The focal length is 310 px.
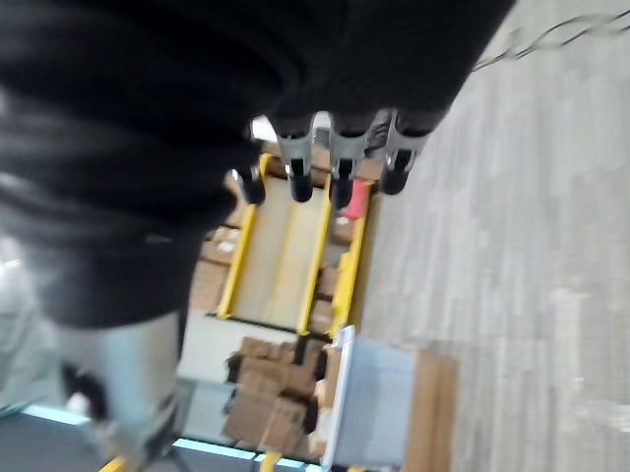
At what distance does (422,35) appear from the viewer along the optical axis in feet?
0.248

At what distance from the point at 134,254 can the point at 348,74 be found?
0.274ft

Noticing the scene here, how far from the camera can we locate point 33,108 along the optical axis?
56 millimetres

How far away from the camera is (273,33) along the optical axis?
64 millimetres

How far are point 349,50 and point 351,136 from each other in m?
0.054

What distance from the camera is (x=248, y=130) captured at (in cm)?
7.8

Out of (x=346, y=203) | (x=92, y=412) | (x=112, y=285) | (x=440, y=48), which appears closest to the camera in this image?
(x=440, y=48)

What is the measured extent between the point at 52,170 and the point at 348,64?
0.238ft

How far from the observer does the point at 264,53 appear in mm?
65

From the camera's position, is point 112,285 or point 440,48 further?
point 112,285

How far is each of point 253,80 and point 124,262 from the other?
0.229ft

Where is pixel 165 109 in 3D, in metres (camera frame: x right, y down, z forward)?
(-0.026, -0.027, 0.060)

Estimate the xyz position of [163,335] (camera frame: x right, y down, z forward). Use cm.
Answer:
(-5.8, 3.6, 13.1)

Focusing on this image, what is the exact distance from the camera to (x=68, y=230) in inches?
2.74

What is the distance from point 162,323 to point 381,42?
0.122m

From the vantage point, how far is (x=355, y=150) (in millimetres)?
144

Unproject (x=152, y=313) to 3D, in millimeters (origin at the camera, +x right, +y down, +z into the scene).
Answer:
(-57, 24, 119)

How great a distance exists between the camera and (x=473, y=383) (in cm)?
88.5

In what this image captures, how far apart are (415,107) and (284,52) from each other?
5.1 centimetres

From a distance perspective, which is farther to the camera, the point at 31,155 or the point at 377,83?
the point at 377,83

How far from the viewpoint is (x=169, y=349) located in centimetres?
13.9

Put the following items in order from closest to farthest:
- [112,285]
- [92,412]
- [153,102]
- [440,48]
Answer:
[153,102], [440,48], [112,285], [92,412]

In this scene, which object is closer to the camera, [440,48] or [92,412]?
[440,48]
